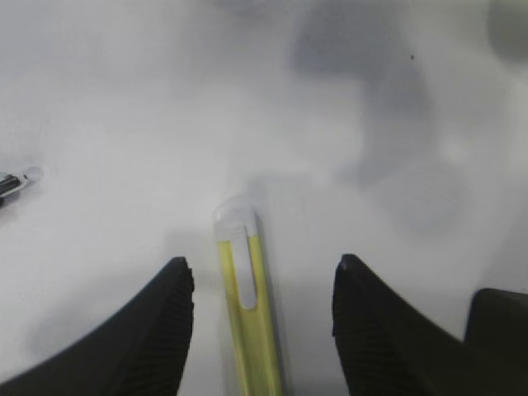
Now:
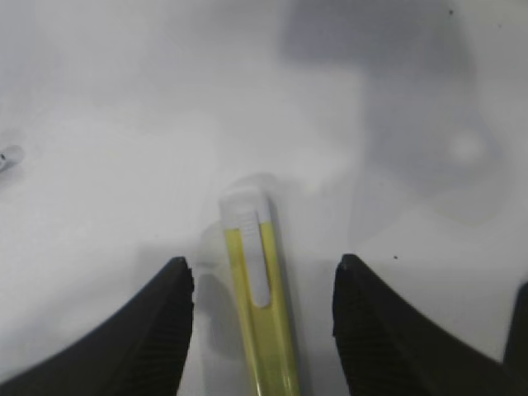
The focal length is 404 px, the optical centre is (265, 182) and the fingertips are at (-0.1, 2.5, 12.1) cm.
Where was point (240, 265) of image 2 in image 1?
[230, 272]
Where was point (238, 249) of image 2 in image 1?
[228, 259]
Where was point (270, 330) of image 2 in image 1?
[256, 331]
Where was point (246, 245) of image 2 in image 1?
[235, 255]
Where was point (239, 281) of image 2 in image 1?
[229, 287]
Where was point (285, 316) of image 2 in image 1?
[269, 319]
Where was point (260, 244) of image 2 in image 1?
[248, 255]
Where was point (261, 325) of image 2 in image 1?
[248, 326]
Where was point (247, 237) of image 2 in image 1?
[237, 248]
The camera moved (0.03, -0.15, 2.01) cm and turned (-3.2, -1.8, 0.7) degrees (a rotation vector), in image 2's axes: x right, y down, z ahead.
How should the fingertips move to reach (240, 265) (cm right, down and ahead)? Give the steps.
Match in image 1: (230, 272)
Lens distortion: small
Without the rotation = (230, 272) rotated by (3.2, 1.8, -0.7) degrees = (244, 249)
Shift in y = 249 - 265 = -16 px
Pixels from centre = 249 - 182 = 67 px
Depth = (focal length * move down - pixels from centre * move ahead) / shift = (404 * (-0.15) - 67 * 2.01) / (-16) = (-60.6 - 134.67) / (-16) = -195.27 / (-16) = 12.2 cm
Right of the camera = (x - centre x) * depth / focal length = (240 - 265) * 12.2 / 404 = -0.8 cm
Down from the camera = (y - centre y) * depth / focal length = (265 - 182) * 12.2 / 404 = 2.5 cm
From the fingertips = (right, down, depth) - fingertips = (-0.8, 2.5, 12.2) - (-0.1, 2.5, 12.1) = (-0.7, 0.0, 0.1) cm
Between the fingers? yes
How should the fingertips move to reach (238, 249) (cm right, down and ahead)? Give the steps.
Match in image 1: (228, 259)
Lens distortion: small
Without the rotation = (228, 259) rotated by (3.2, 1.8, -0.7) degrees = (242, 236)
Shift in y = 236 - 249 = -13 px
Pixels from centre = 236 - 182 = 54 px
Depth = (focal length * move down - pixels from centre * move ahead) / shift = (404 * (-0.15) - 54 * 2.01) / (-13) = (-60.6 - 108.54) / (-13) = -169.14 / (-13) = 13.0 cm
Right of the camera = (x - centre x) * depth / focal length = (238 - 265) * 13.0 / 404 = -0.9 cm
Down from the camera = (y - centre y) * depth / focal length = (249 - 182) * 13.0 / 404 = 2.2 cm
From the fingertips = (right, down, depth) - fingertips = (-0.9, 2.2, 13.0) - (-0.1, 2.5, 12.1) = (-0.8, -0.3, 0.9) cm
Between the fingers? maybe
